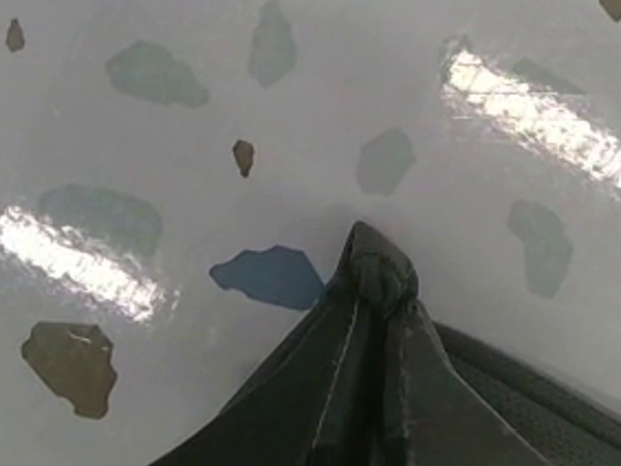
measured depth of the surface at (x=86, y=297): 16 centimetres
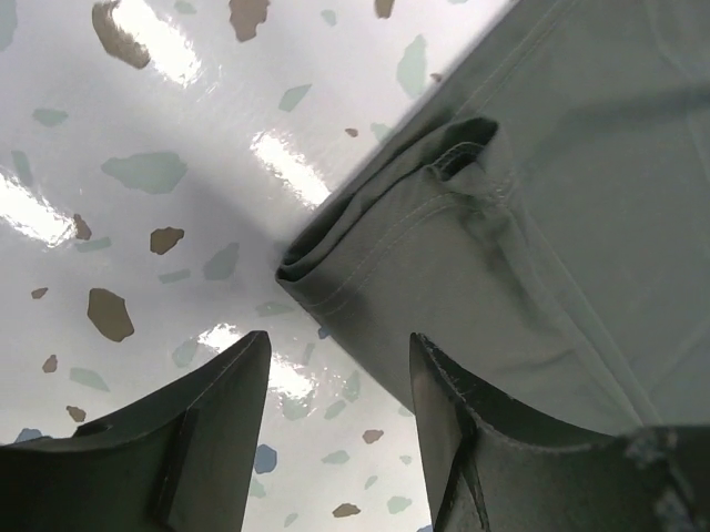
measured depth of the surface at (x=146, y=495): 6 centimetres
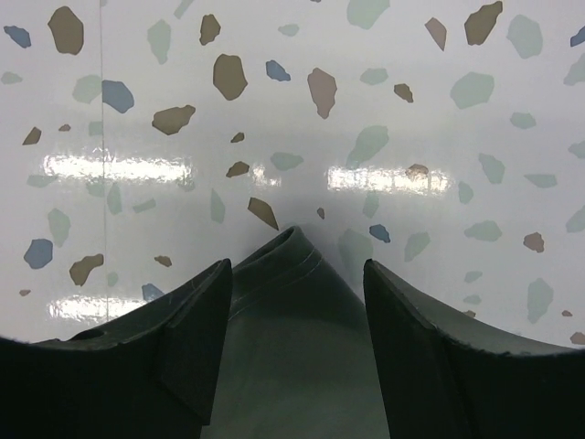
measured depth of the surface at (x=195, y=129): 16 centimetres
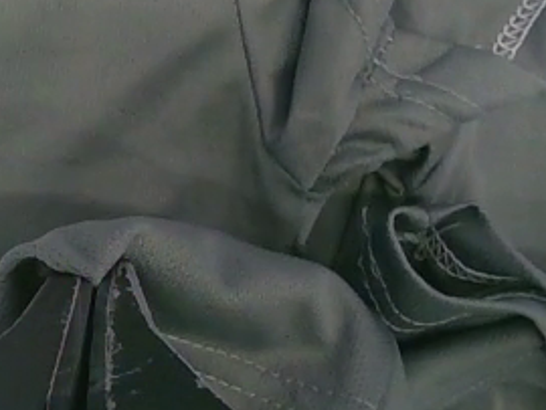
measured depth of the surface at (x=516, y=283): 20 centimetres
